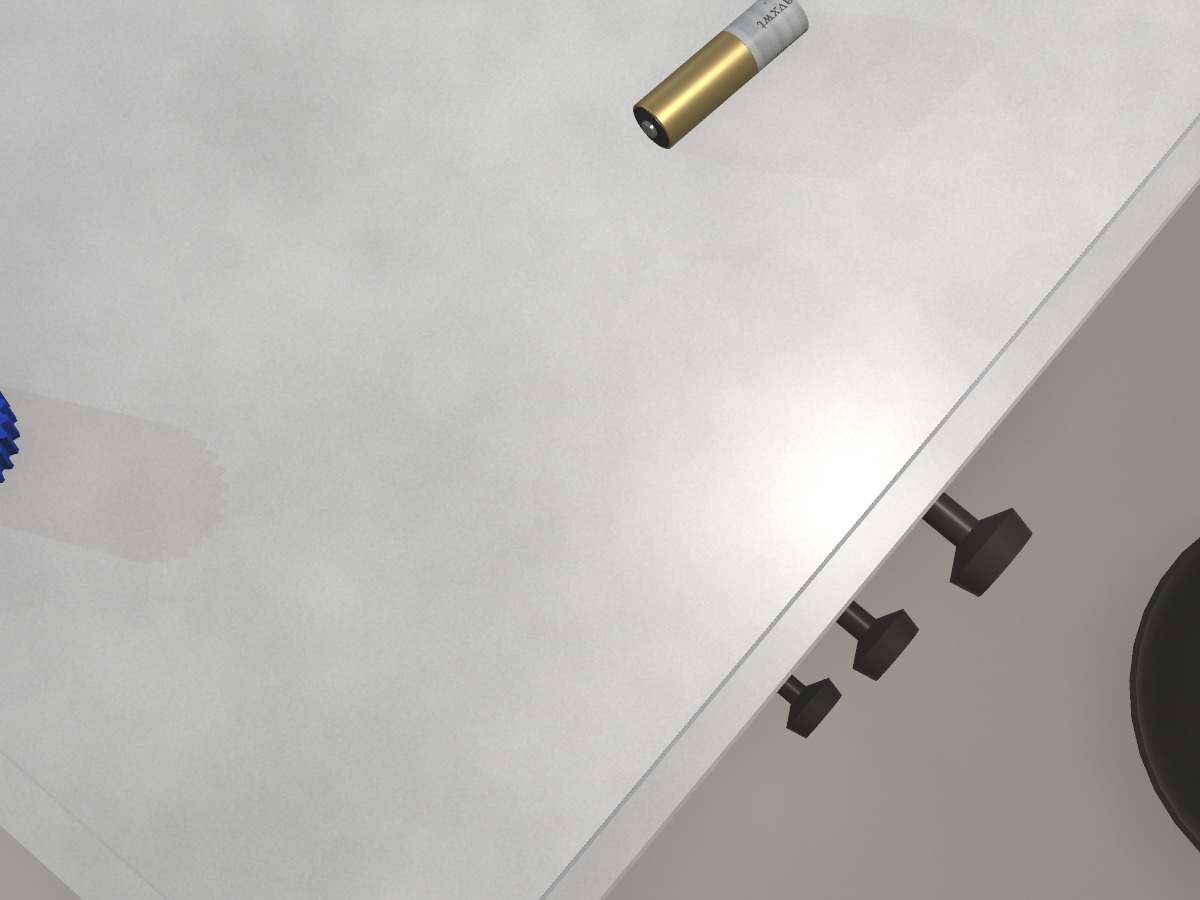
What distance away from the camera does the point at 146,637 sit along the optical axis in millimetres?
530

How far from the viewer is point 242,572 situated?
536mm

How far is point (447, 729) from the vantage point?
0.53m

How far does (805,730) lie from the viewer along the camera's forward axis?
0.93m

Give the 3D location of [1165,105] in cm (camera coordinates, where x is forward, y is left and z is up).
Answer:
(58.5, -14.9, 9.1)

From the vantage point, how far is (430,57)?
1.882 feet

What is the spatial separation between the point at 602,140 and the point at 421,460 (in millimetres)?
97

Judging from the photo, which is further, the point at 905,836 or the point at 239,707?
the point at 905,836

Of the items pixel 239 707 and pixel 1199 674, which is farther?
pixel 1199 674

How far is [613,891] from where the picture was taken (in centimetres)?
99.1

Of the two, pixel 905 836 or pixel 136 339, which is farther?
pixel 905 836

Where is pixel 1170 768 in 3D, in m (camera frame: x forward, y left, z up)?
(1.002, -0.257, -0.144)

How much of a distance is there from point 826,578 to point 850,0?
154mm

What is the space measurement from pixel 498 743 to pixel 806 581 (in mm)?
87

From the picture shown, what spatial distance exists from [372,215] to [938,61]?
0.506 feet

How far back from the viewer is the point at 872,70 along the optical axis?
582 millimetres

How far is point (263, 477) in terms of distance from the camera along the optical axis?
0.54 meters
